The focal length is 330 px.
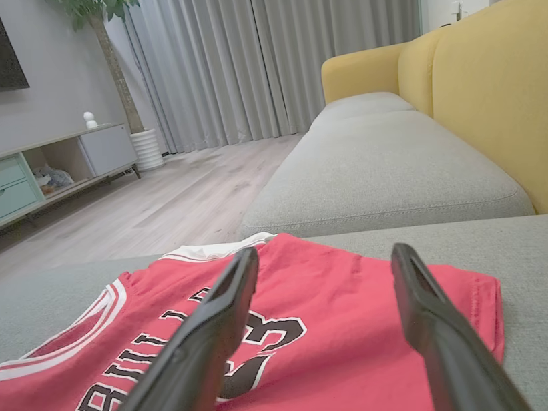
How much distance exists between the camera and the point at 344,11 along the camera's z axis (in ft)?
10.750

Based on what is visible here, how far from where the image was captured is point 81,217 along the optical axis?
238.0 cm

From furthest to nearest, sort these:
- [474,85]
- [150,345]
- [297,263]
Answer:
[474,85] > [297,263] > [150,345]

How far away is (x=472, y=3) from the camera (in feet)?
5.432

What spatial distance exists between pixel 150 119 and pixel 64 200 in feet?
4.579

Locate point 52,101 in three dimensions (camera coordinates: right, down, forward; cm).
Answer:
(-170.6, -80.4, 283.6)

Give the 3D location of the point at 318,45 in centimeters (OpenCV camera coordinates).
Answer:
(46.4, -162.6, 344.5)

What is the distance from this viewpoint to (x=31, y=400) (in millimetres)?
256

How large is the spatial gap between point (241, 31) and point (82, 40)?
1432 mm

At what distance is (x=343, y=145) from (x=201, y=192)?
1.518 meters

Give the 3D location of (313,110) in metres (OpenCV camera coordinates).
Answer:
(0.441, -1.041, 3.684)

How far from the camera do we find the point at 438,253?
0.325 metres

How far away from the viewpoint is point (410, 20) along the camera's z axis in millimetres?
3175

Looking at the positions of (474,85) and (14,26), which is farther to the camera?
(14,26)

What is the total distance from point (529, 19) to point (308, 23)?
3195 mm

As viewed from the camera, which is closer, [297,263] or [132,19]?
[297,263]

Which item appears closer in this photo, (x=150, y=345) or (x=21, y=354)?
(x=150, y=345)

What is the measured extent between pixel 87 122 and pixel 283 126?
6.093 feet

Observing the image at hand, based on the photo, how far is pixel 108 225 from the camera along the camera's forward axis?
2070 millimetres

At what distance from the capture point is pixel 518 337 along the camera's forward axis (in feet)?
0.663

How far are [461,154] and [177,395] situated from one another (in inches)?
31.23

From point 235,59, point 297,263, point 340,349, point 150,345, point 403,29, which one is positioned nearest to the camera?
point 340,349

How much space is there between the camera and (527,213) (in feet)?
1.697
